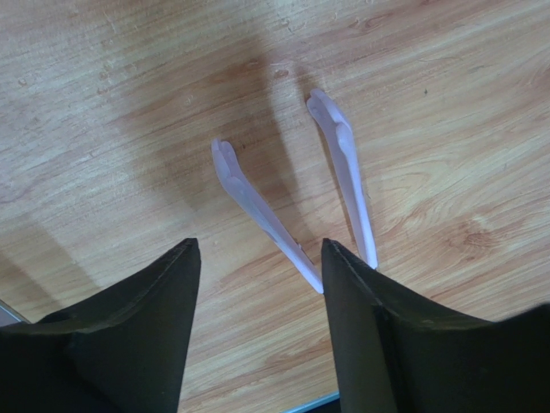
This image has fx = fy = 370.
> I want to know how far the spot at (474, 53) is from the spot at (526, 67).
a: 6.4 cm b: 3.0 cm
b
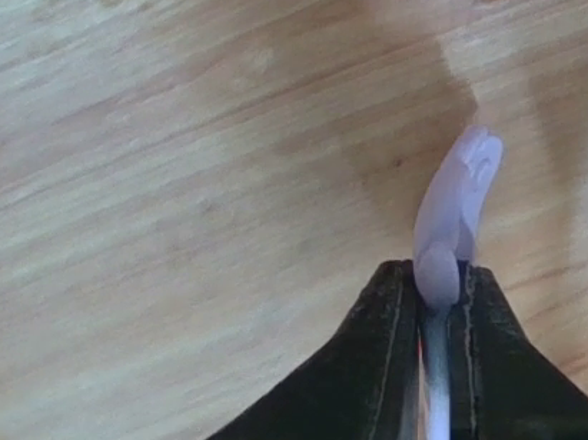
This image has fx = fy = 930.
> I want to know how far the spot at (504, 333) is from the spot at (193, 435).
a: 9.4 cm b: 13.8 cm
a
